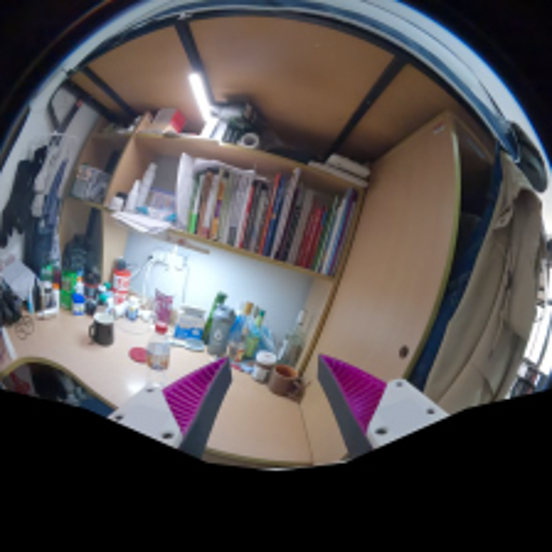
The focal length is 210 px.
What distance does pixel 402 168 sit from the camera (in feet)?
1.684

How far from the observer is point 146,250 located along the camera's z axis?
3.403 ft

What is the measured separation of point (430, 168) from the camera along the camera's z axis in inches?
14.97

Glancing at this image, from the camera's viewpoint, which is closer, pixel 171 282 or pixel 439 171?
pixel 439 171

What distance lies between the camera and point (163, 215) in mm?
783

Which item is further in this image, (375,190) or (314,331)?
(314,331)

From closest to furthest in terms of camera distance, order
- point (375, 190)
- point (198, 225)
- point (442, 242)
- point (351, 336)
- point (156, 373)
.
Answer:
point (442, 242)
point (156, 373)
point (351, 336)
point (375, 190)
point (198, 225)

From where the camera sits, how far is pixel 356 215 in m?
0.759

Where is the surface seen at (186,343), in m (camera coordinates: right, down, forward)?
(-0.403, 0.305, 0.857)

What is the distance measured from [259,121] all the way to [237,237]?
483 mm

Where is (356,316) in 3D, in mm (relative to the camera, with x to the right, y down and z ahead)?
(228, 121, 588)

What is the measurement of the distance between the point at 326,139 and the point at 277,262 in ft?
1.836

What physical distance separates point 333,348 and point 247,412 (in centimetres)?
35.5

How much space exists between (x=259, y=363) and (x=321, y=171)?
75.9 cm

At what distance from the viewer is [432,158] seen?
36.8 centimetres

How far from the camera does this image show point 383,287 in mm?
497

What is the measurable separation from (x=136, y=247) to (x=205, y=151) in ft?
2.192

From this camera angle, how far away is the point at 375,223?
632mm

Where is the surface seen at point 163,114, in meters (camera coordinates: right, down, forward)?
(-0.531, -0.750, 0.675)

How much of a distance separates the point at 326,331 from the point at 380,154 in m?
0.754

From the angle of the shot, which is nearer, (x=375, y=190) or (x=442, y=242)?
(x=442, y=242)

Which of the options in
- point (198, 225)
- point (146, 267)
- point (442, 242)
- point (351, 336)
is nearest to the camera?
point (442, 242)

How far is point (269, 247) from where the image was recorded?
30.40 inches
